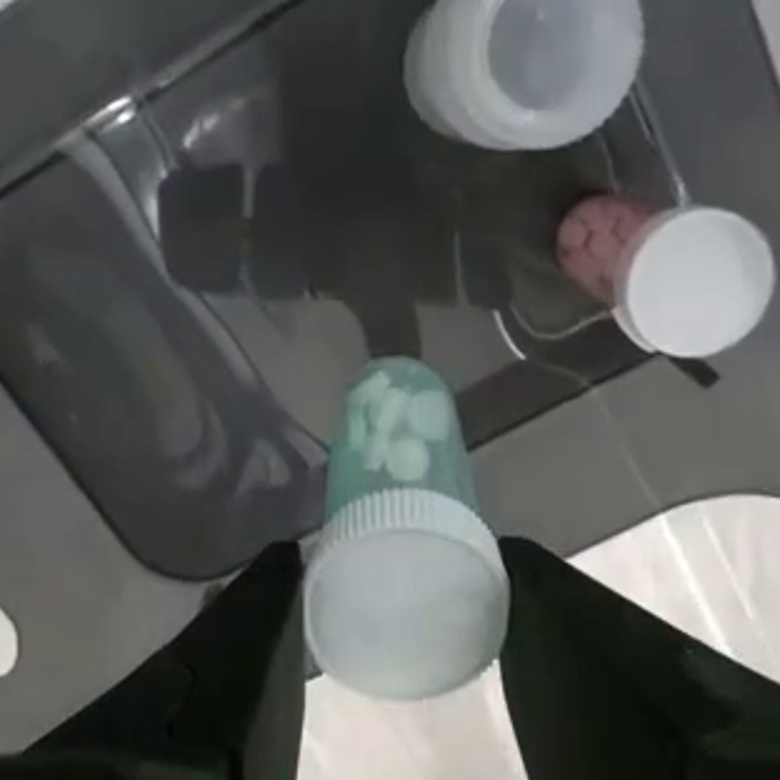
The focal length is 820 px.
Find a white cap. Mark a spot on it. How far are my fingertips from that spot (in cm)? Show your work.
Where the fingertips would meet: at (415, 588), depth ≈ 10.9 cm
White cap: at (406, 578), depth ≈ 9.3 cm
Ahead = object depth - fingertip depth = 9.3 - 10.9 = -1.6 cm
Right of the fingertips ≈ -0.3 cm
Down from the fingertips ≈ -0.4 cm
Straight-line distance = √(ahead² + right² + down²) = √((-1.6)² + (-0.3)² + (-0.4)²) = 1.7 cm
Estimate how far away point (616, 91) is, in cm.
12.1
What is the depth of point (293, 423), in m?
0.21
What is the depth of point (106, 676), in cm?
25.0
